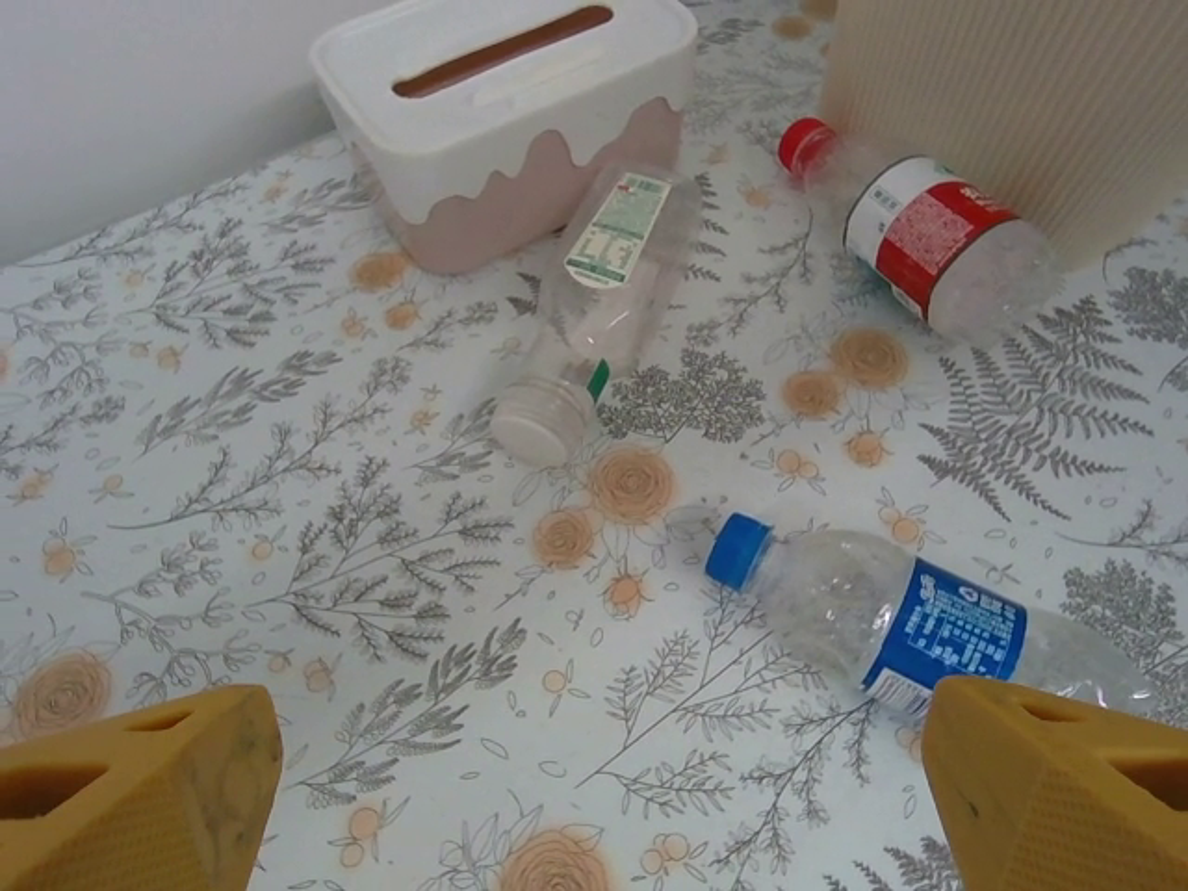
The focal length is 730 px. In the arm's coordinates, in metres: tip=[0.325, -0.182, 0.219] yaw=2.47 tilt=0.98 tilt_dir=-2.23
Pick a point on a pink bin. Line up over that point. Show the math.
Pink bin: pixel (1040, 93)
Going straight down, the gripper lands at: (612, 823)
Offset right in the image ≈ 0.204 m
Offset up in the image ≈ 0.291 m
Image right, in the arm's axes = (cos(yaw), sin(yaw)) = (cos(2.47), sin(2.47)) = (-0.783, 0.622)
Image up, in the arm's axes = (-sin(yaw), cos(yaw)) = (-0.622, -0.783)
Move = offset right * image right + offset up * image up = 0.204 * (-0.783, 0.622) + 0.291 * (-0.622, -0.783) = (-0.341, -0.101) m
Goal = tip + move = (0.325, -0.182) + (-0.341, -0.101) = (-0.016, -0.283) m
Length of the move = sqrt((-0.341)^2 + (-0.101)^2) = 0.356 m
Already lined up (within 0.02 m)? 0.356 >= 0.02, so no
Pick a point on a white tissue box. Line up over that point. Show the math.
White tissue box: pixel (502, 103)
Going straight down, the gripper lands at: (612, 823)
Offset right in the image ≈ -0.047 m
Offset up in the image ≈ 0.311 m
Image right, in the arm's axes = (cos(yaw), sin(yaw)) = (cos(2.47), sin(2.47)) = (-0.783, 0.622)
Image up, in the arm's axes = (-sin(yaw), cos(yaw)) = (-0.622, -0.783)
Move = offset right * image right + offset up * image up = -0.047 * (-0.783, 0.622) + 0.311 * (-0.622, -0.783) = (-0.157, -0.273) m
Goal = tip + move = (0.325, -0.182) + (-0.157, -0.273) = (0.168, -0.455) m
Length of the move = sqrt((-0.157)^2 + (-0.273)^2) = 0.315 m
Already lined up (within 0.02 m)? 0.315 >= 0.02, so no
